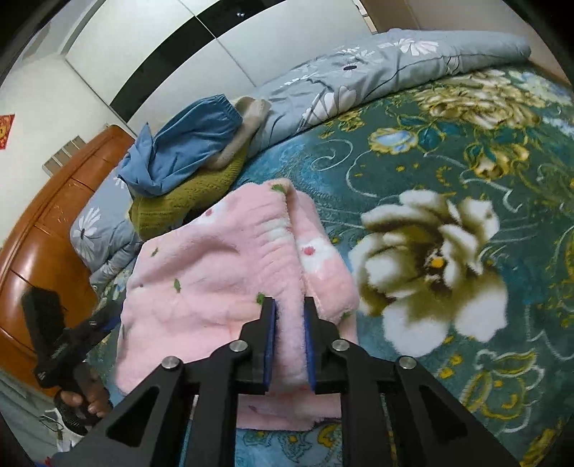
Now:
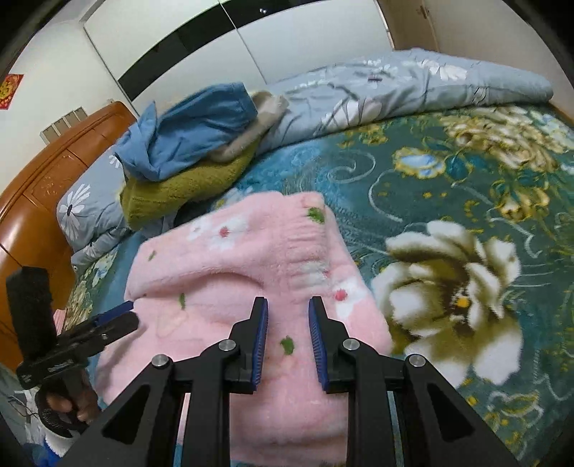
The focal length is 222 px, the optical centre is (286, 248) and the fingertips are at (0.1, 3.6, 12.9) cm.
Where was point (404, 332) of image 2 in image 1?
[379, 295]
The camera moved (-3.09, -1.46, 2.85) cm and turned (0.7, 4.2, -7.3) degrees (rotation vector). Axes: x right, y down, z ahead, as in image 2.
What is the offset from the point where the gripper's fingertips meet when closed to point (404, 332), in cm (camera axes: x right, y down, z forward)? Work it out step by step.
Same point in image 1: (379, 295)
Lens distortion: too large to triangulate
Depth ≈ 14.4 cm
Right of the camera ≈ 9.0 cm
Down from the camera ≈ 6.4 cm
Offset = (right, down, depth) − fingertips = (9.0, 6.4, 14.4) − (0.1, 3.6, 12.9) = (8.9, 2.8, 1.5) cm
Between the fingers? no
